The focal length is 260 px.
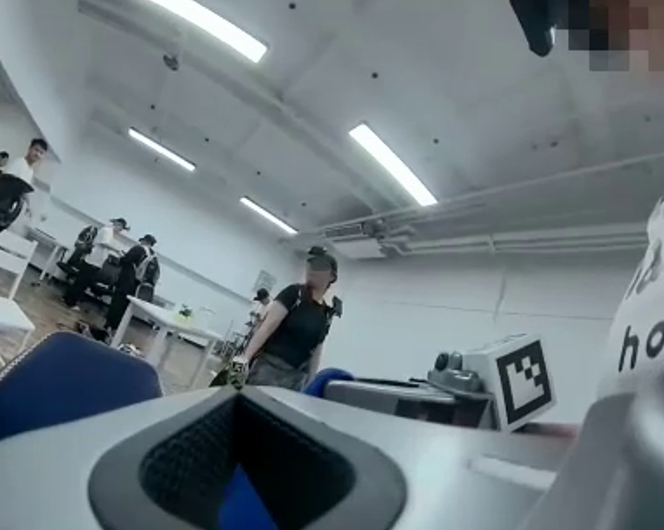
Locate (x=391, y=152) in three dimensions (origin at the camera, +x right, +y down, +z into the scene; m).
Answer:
(0.586, -1.014, 2.389)

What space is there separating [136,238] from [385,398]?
17.538 feet

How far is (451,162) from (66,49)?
5285 millimetres

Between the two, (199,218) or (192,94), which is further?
(199,218)

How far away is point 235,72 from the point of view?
2528mm

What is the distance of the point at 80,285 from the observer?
8.609ft

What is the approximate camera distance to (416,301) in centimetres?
405.3

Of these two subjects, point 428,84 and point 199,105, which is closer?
point 428,84

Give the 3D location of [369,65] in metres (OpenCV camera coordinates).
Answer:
(0.514, -2.008, 2.399)

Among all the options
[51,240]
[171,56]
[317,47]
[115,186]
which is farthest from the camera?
[115,186]

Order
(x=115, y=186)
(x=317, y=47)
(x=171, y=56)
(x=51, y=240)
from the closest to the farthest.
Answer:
(x=171, y=56) → (x=317, y=47) → (x=51, y=240) → (x=115, y=186)

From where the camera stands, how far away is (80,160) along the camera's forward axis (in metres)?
3.195

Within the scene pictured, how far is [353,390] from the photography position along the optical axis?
213mm

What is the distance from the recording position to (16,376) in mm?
237

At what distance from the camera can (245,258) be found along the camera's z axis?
5.536m

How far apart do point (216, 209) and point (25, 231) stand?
385.6cm

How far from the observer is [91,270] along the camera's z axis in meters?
2.691

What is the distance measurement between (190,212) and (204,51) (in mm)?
3219

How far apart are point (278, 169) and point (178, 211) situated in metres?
2.266

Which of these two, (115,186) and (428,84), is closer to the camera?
(428,84)

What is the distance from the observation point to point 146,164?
4056mm

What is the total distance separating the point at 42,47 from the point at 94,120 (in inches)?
90.87

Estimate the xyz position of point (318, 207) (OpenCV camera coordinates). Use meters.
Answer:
(-0.221, -1.093, 5.021)
